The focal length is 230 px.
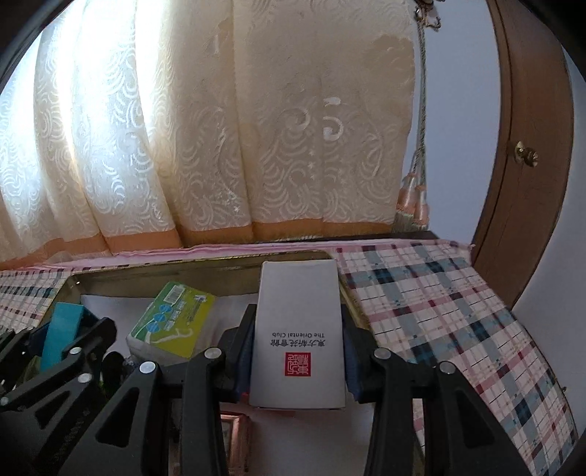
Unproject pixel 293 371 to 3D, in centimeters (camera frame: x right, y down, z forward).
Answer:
(-0.1, 5.0, 8.5)

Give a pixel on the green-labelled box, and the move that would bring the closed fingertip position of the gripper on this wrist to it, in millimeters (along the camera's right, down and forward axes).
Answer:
[176,322], offset (-82, 11, 3)

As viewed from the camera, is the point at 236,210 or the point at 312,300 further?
the point at 236,210

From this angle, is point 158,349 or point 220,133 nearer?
point 158,349

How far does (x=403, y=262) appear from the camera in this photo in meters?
0.265

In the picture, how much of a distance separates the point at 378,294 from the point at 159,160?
0.295m

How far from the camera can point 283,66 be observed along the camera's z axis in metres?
0.168

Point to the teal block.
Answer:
(60, 337)

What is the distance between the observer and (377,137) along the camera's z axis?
0.761 ft

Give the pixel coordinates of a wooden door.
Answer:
(531, 147)

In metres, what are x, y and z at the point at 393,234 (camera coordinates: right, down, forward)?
(0.152, -0.027, 0.325)

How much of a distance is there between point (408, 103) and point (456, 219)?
32.2cm

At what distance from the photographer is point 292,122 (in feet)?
0.687

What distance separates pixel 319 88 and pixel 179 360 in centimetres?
26.5

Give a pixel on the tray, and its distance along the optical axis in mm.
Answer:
(311,442), 101 mm

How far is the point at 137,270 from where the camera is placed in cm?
17.6

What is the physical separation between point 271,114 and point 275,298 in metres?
0.192

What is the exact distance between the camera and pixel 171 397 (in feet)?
0.202

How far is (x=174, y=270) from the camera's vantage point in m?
0.184

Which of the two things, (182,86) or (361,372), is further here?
(182,86)

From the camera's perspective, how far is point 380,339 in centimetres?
17.6

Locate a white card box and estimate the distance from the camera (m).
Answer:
[299, 330], 0.097 m
